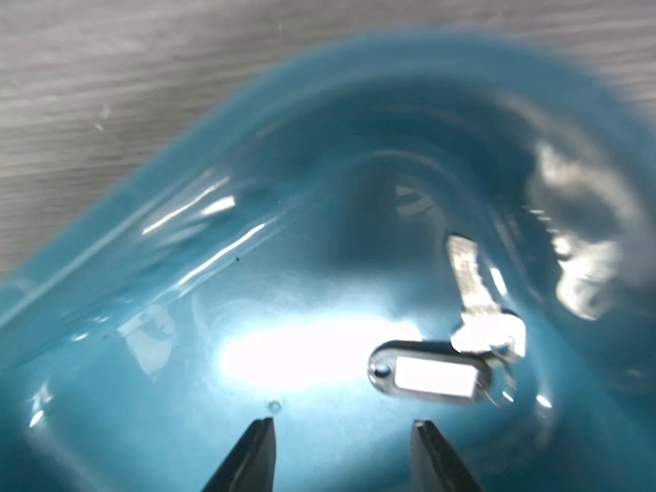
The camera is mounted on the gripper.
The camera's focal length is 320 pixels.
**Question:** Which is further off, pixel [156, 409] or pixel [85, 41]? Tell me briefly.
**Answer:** I'd go with pixel [156, 409].

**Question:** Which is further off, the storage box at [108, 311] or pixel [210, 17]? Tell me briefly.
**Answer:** I'd go with the storage box at [108, 311].

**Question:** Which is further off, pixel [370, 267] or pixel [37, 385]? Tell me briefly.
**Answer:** I'd go with pixel [37, 385].

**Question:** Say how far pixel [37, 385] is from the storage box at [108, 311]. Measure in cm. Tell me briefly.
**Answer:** Roughly 5.5cm in a straight line.

